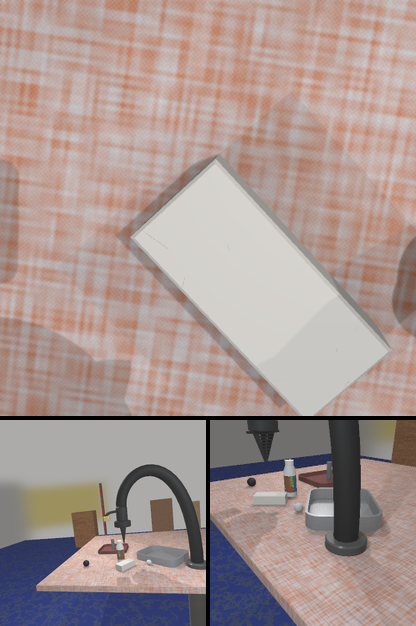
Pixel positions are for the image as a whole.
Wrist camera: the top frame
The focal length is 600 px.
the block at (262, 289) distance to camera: 9.0 in
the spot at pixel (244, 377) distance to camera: 10.5 in
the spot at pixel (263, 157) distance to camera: 9.9 in
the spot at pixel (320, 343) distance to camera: 9.1 in
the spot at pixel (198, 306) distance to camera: 9.1 in
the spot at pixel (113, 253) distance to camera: 10.3 in
